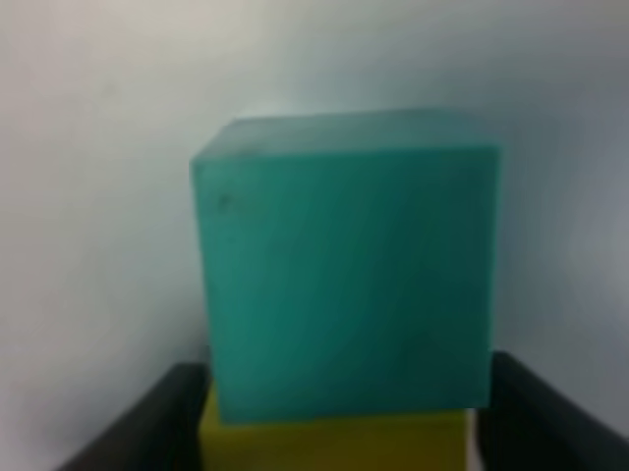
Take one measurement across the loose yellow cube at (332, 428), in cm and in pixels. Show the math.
True size ≈ 4.4 cm
Endpoints: (200, 428), (468, 428)
Apparent size = 468 − 200 = 268 px
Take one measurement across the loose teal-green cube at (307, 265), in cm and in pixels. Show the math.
True size ≈ 4.3 cm
Endpoints: (204, 272), (493, 253)
Apparent size = √((493 − 204)² + (272 − 253)²) = 290 px
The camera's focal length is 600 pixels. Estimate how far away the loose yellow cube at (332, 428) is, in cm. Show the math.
Distance = focal length × true size / apparent size = 600 × 4.4 / 268 = 9.9 cm
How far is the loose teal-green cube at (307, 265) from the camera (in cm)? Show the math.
Distance = focal length × true size / apparent size = 600 × 4.3 / 290 = 8.9 cm
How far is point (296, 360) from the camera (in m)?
0.094
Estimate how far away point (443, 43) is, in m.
0.120
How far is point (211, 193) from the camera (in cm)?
8.5
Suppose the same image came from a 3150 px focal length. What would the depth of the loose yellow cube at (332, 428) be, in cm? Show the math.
Distance = focal length × true size / apparent size = 3150 × 4.4 / 268 = 51.7 cm
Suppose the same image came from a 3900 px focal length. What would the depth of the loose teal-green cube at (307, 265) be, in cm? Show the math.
Distance = focal length × true size / apparent size = 3900 × 4.3 / 290 = 57.8 cm
